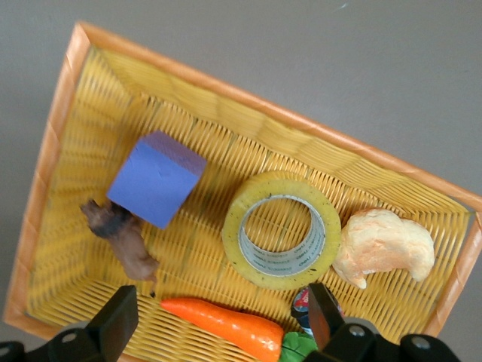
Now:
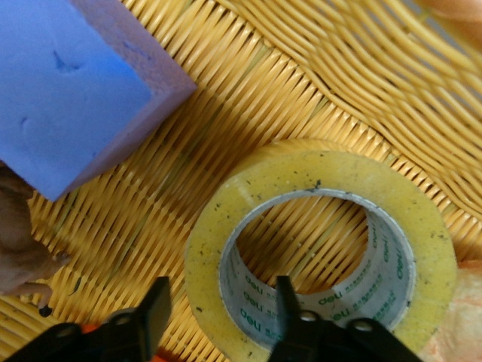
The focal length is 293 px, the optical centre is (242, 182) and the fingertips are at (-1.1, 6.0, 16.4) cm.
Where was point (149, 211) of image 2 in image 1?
[196, 227]
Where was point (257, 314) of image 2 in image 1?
[263, 262]
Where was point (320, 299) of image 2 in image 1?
[295, 250]
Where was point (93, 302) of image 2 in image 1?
[175, 285]
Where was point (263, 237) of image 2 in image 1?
[258, 226]
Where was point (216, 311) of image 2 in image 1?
[242, 261]
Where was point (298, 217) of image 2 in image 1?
[273, 211]
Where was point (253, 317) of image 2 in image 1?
[260, 263]
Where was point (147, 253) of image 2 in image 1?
[199, 250]
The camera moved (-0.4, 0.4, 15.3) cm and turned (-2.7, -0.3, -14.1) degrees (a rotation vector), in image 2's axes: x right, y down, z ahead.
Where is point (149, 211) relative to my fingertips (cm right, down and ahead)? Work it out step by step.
In image 1: (196, 227)
Lens distortion: small
Corrected for the turn = (196, 227) rotated by (2.7, 0.3, 14.1) degrees = (190, 201)
Disparity in x = 190 - 149 = 41 px
Pixels from centre = 190 - 242 = -52 px
Depth = (focal length * move right - pixels from centre * move ahead) / disparity = (293 * (-0.4) - (-52) * 15.3) / 41 = (-117.2 - (-795.6)) / 41 = 678.4 / 41 = 16.5 cm
Right of the camera = (x - centre x) * depth / focal length = (149 - 242) * 16.5 / 293 = -5.2 cm
Down from the camera = (y - centre y) * depth / focal length = (211 - 182) * 16.5 / 293 = 1.6 cm
Offset = (right, down, depth) - fingertips = (-5.2, 1.6, 16.5) - (-1.1, 6.0, 16.4) = (-4.1, -4.4, 0.1) cm
Is that point where the fingertips would close? no
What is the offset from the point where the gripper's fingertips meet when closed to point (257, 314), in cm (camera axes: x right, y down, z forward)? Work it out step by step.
In image 1: (263, 262)
Lens distortion: small
Corrected for the turn = (263, 262) rotated by (2.7, 0.3, 14.1) degrees = (246, 250)
Disparity in y = 250 - 314 = -64 px
Pixels from centre = 250 - 182 = 68 px
Depth = (focal length * move down - pixels from centre * move ahead) / disparity = (293 * 0.4 - 68 * 15.3) / (-64) = (117.2 - 1040.4) / (-64) = -923.2 / (-64) = 14.4 cm
Right of the camera = (x - centre x) * depth / focal length = (257 - 242) * 14.4 / 293 = 0.7 cm
Down from the camera = (y - centre y) * depth / focal length = (314 - 182) * 14.4 / 293 = 6.5 cm
Offset = (right, down, depth) - fingertips = (0.7, 6.5, 14.4) - (-1.1, 6.0, 16.4) = (1.8, 0.5, -2.0) cm
Is that point where the fingertips would close? yes
